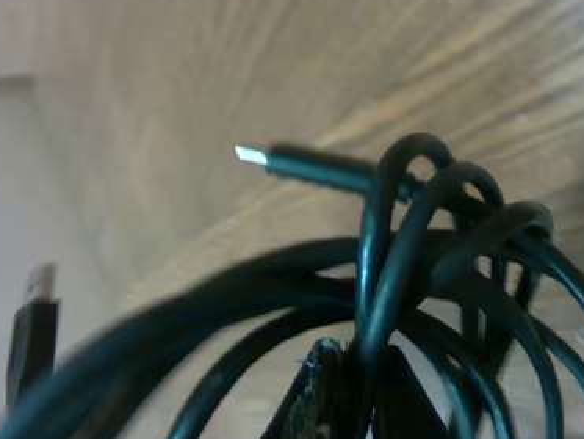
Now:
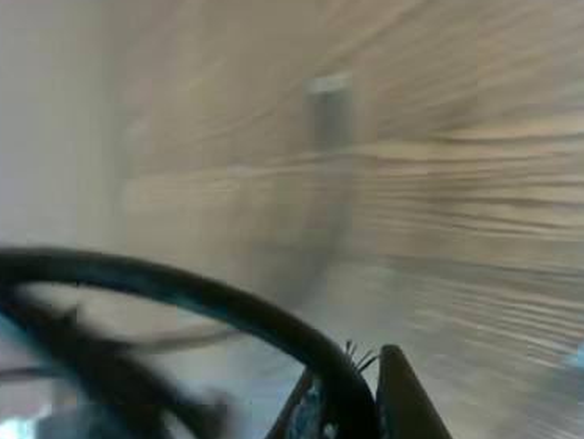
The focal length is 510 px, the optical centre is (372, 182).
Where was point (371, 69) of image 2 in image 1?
[301, 46]
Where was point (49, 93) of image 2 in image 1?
[10, 243]
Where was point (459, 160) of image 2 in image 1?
[443, 92]
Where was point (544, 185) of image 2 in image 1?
[560, 64]
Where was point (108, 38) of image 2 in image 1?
[50, 164]
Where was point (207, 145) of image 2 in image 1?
[178, 221]
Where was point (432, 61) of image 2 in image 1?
out of view
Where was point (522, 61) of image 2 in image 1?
out of view
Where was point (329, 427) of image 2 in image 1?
on the gripper
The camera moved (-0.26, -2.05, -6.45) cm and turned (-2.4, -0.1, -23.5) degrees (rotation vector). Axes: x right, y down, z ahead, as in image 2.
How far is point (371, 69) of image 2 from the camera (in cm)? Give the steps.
Match in image 1: (301, 46)
Lens distortion: small
Without the rotation = (301, 46) rotated by (2.4, 0.1, 23.5) degrees = (366, 6)
Disparity in y = 6 - 69 = -63 px
Pixels from centre = 6 - 182 = -176 px
Depth = (focal length * move down - pixels from centre * move ahead) / disparity = (510 * (-2.05) - (-176) * (-6.45)) / (-63) = (-1045.5 - 1135.2) / (-63) = -2180.7 / (-63) = 34.6 cm
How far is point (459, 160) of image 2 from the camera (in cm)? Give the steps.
Match in image 1: (443, 92)
Lens distortion: small
Without the rotation = (443, 92) rotated by (2.4, 0.1, 23.5) degrees = (479, 107)
Disparity in y = 107 - 160 = -53 px
Pixels from centre = 107 - 182 = -75 px
Depth = (focal length * move down - pixels from centre * move ahead) / disparity = (510 * (-2.05) - (-75) * (-6.45)) / (-53) = (-1045.5 - 483.75) / (-53) = -1529.25 / (-53) = 28.9 cm
